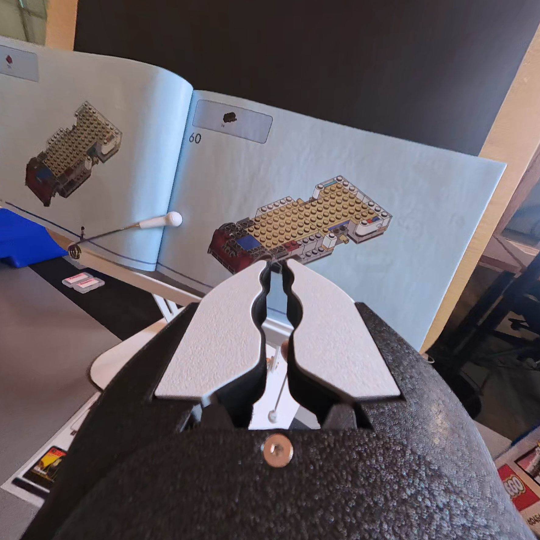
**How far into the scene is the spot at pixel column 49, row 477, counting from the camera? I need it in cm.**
19.5

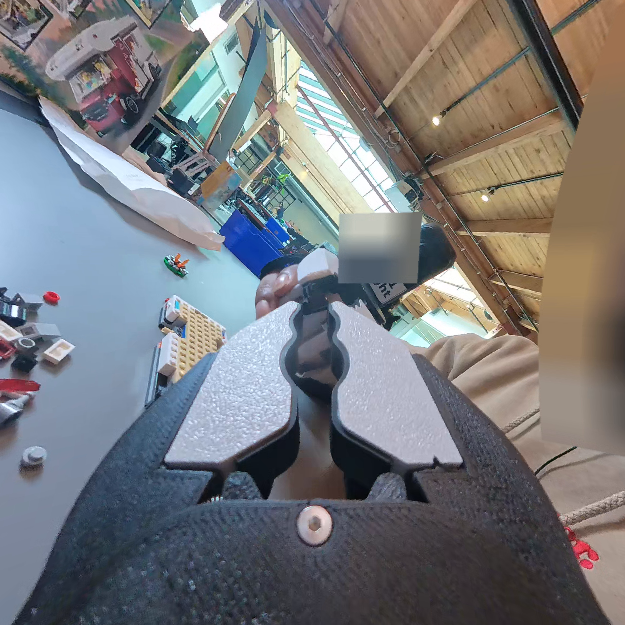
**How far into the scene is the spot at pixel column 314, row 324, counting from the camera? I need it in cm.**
19.7

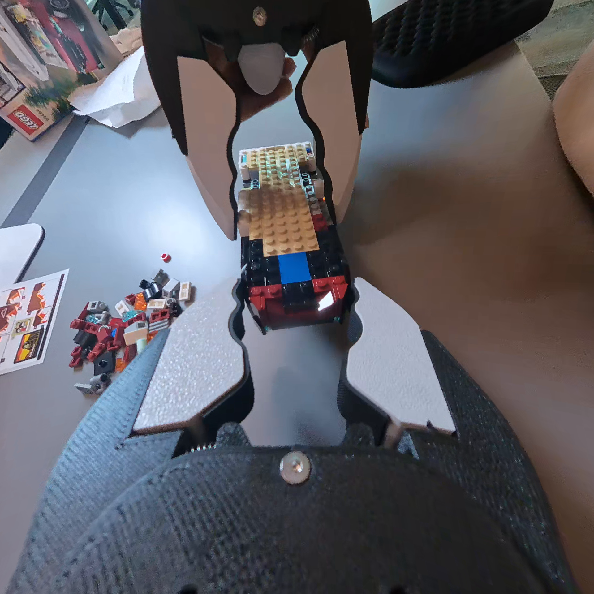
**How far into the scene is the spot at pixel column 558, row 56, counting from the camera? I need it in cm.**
122.4

